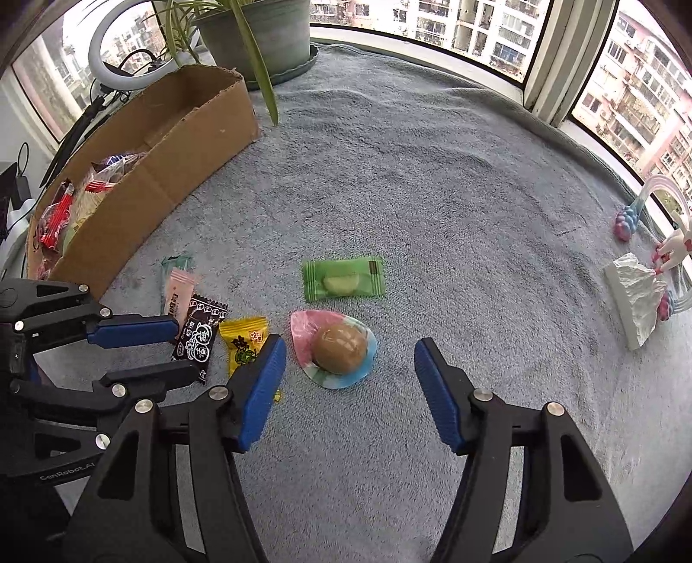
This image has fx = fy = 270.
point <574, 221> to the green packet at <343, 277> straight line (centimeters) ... 21.1
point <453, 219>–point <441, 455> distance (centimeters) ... 15.0
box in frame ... yes
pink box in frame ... no
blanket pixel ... <432, 173>
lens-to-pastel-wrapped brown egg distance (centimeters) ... 12.6
